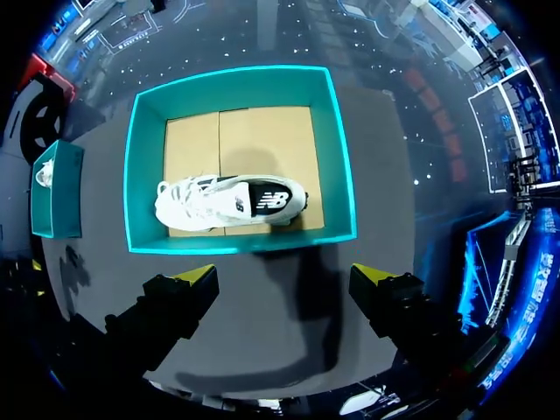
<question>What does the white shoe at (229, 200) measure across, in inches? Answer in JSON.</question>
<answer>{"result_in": 3.2}</answer>
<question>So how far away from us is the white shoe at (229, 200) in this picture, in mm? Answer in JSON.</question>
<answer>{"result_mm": 278}</answer>
